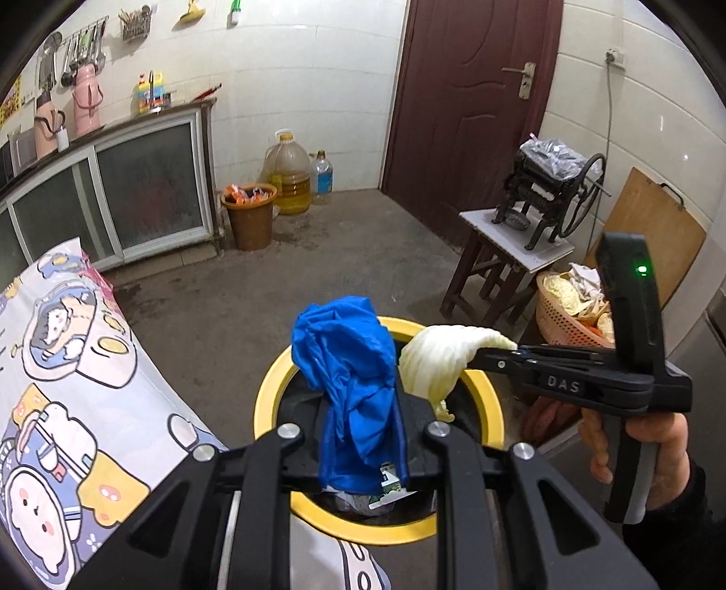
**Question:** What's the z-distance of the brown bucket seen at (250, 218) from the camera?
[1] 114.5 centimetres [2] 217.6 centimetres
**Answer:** 1

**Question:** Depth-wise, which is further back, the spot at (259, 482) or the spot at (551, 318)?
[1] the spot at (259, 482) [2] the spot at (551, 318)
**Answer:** 2

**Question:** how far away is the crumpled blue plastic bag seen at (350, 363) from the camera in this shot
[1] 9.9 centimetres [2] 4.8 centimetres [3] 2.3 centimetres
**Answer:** 1

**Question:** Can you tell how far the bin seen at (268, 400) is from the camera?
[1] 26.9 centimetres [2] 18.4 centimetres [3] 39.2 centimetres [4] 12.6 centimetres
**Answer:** 1

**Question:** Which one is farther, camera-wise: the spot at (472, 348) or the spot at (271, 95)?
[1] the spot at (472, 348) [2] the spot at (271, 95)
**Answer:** 2

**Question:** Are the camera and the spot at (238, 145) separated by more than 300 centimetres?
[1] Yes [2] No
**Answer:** 2

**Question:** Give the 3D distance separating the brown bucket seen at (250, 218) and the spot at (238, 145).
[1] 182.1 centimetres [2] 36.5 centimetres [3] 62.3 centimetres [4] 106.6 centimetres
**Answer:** 3

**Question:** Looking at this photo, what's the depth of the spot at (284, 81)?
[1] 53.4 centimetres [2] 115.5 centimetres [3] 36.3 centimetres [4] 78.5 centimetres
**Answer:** 2

